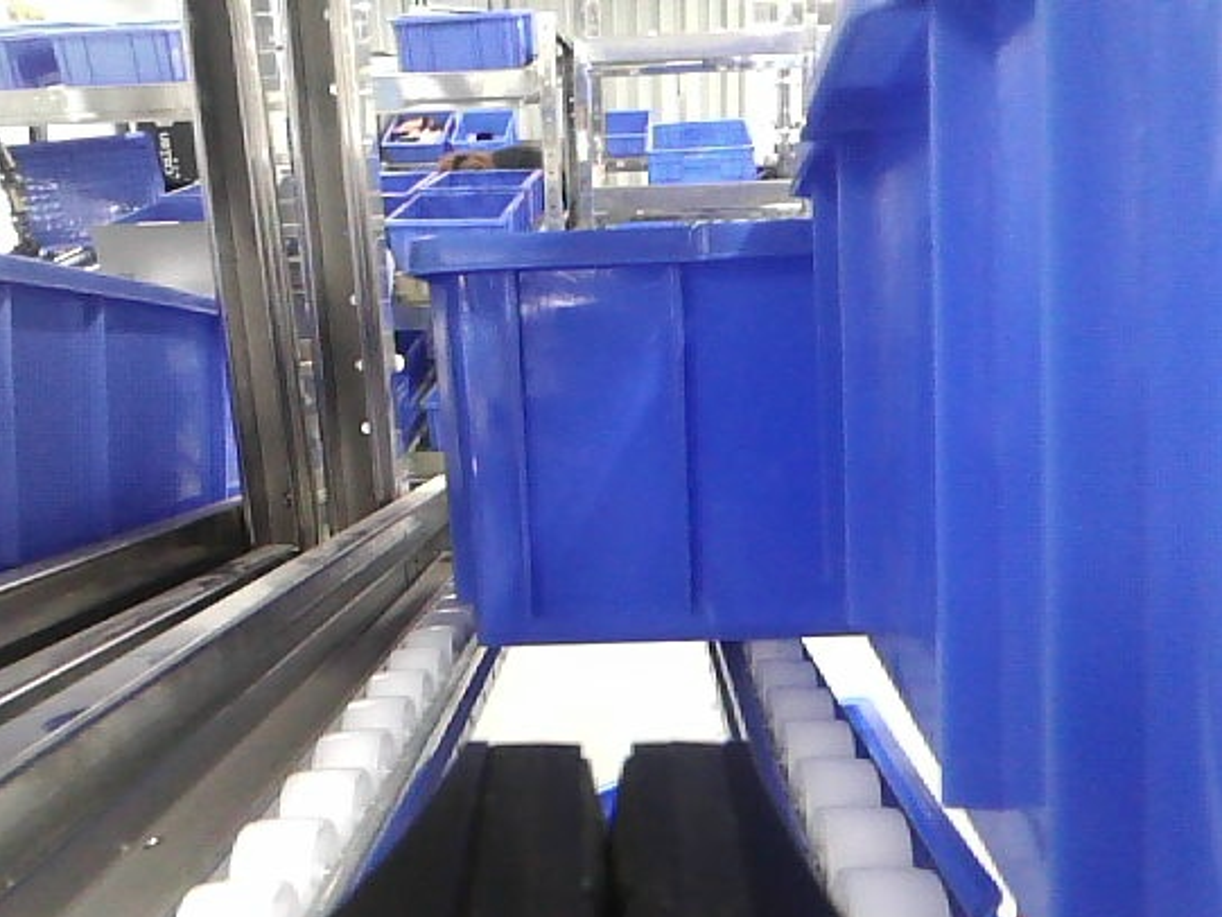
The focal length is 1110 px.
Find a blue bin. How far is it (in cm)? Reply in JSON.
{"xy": [644, 405], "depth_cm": 45.5}
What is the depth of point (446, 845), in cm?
9.0
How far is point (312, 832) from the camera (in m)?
0.36
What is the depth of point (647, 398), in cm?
45.5
